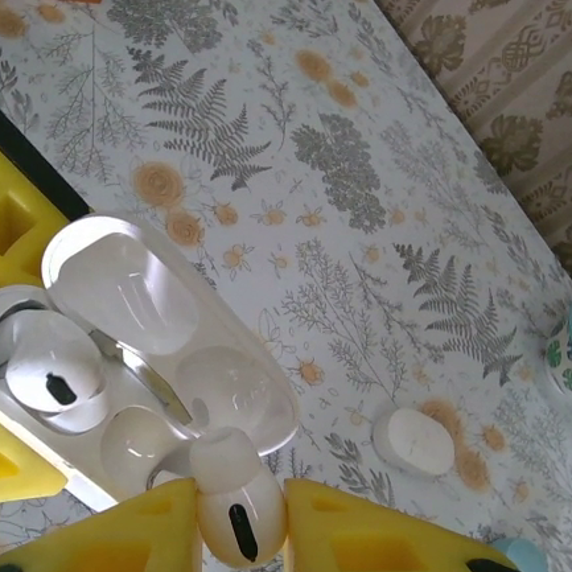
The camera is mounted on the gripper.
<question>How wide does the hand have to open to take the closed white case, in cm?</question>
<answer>4.3 centimetres</answer>
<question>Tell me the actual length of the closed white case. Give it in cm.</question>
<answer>6.2 centimetres</answer>
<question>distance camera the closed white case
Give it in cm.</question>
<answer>36.4 centimetres</answer>
